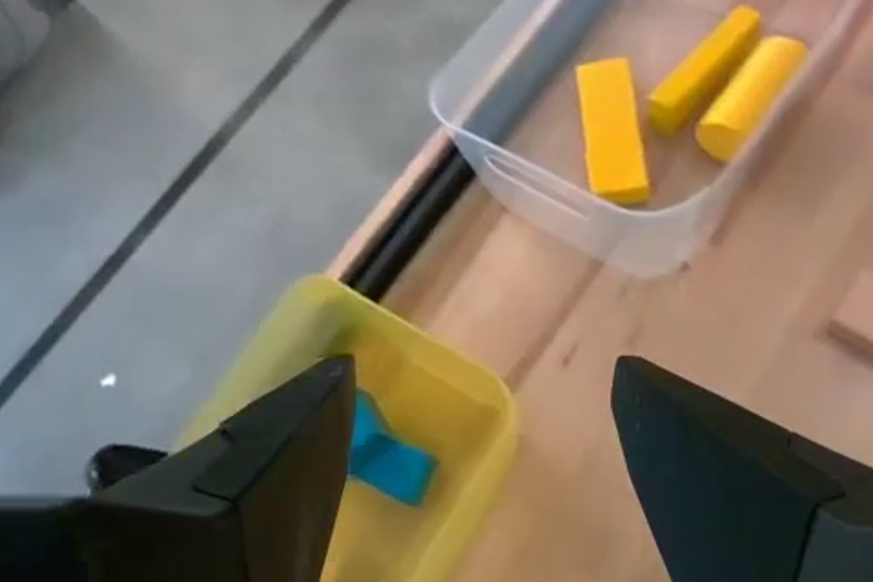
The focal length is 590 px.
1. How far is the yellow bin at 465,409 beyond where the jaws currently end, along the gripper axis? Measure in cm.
16.3 cm
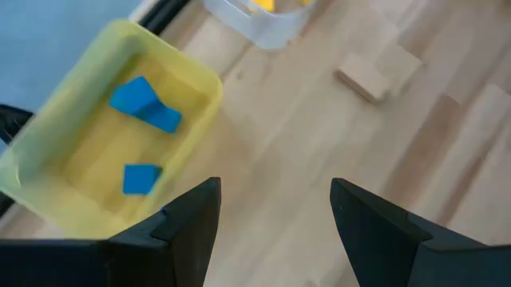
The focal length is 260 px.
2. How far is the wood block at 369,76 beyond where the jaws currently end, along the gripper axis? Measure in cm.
21.6 cm
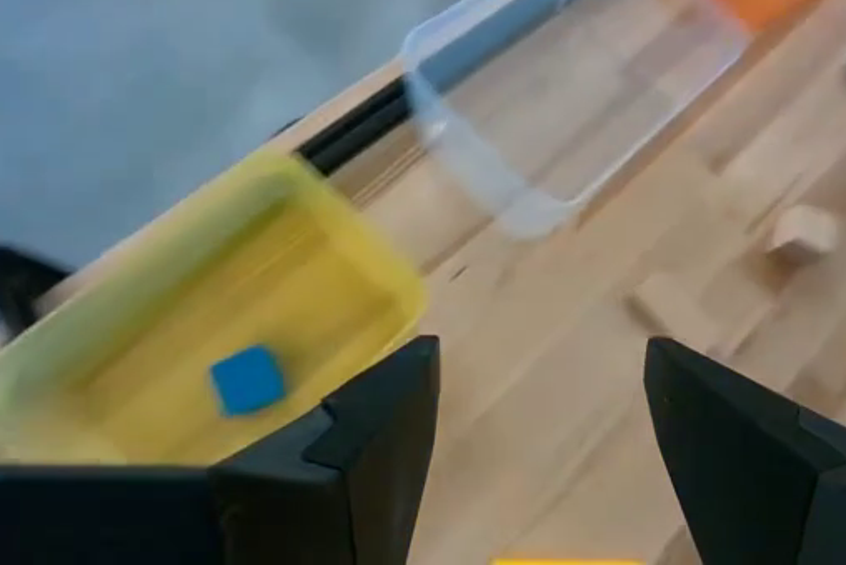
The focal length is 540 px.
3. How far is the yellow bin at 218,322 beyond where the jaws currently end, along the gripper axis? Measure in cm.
19.4 cm
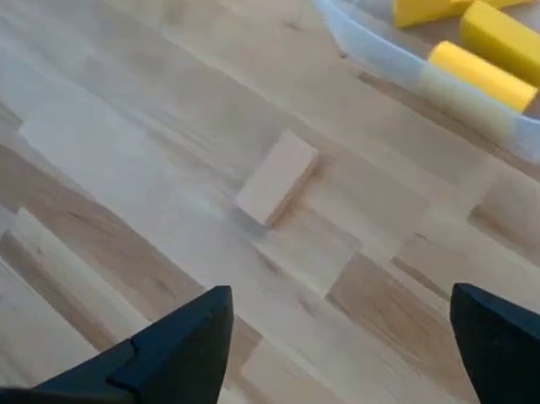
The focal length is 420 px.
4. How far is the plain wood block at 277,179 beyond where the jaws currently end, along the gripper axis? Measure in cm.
17.3 cm
